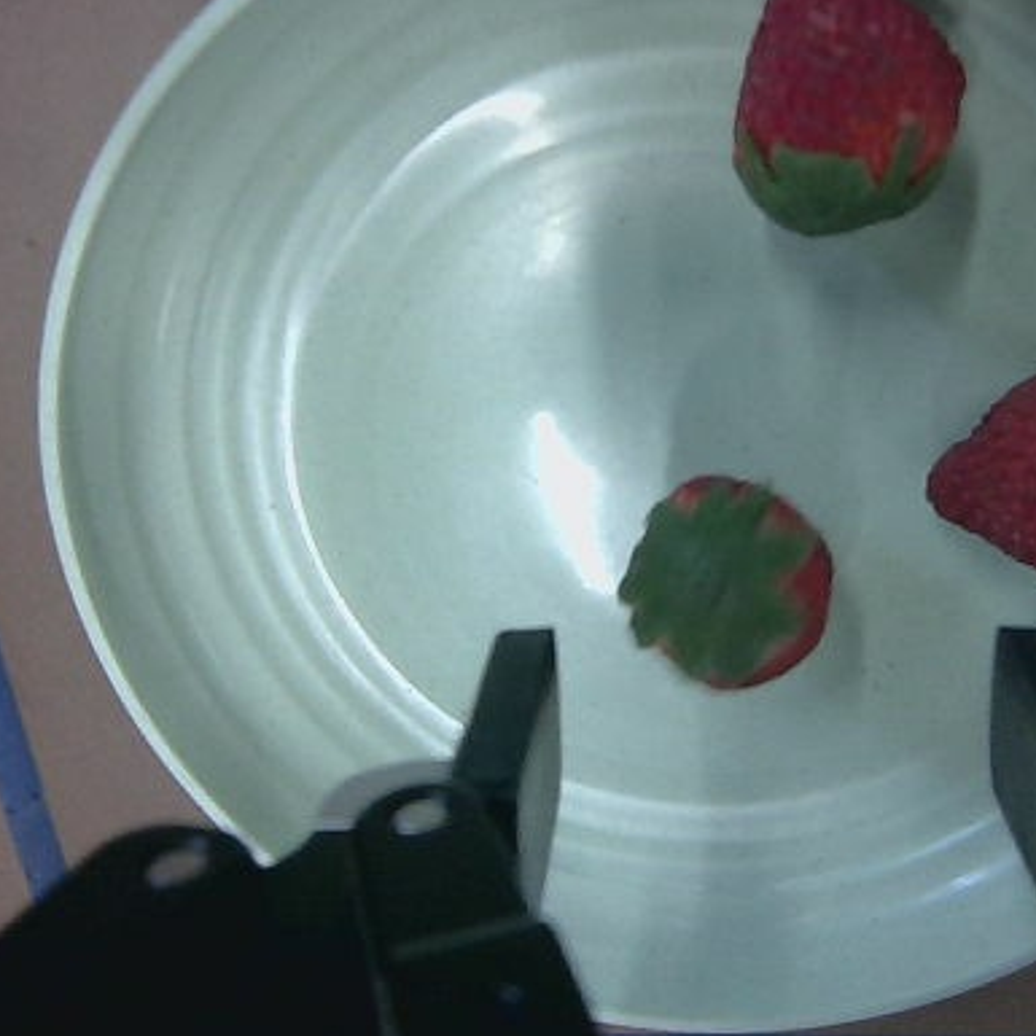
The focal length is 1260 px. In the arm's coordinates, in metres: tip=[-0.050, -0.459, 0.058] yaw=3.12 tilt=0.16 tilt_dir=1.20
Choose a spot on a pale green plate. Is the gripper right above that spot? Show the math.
Pale green plate: pixel (213, 375)
Where the gripper would land: (780, 536)
Offset right in the picture ≈ -0.088 m
Offset up in the picture ≈ 0.029 m
Picture right, in the arm's axes = (cos(yaw), sin(yaw)) = (cos(3.12), sin(3.12)) = (-1.000, 0.022)
Picture up, in the arm's axes = (-sin(yaw), cos(yaw)) = (-0.022, -1.000)
Move = offset right · picture right + offset up · picture up = -0.088 · (-1.000, 0.022) + 0.029 · (-0.022, -1.000) = (0.087, -0.031) m
New position = tip + move = (-0.050, -0.459) + (0.087, -0.031) = (0.037, -0.490) m
Distance to move = √(0.087² + (-0.031)²) = 0.092 m
Lined up (within 0.02 m)? 0.092 ≥ 0.02, so no
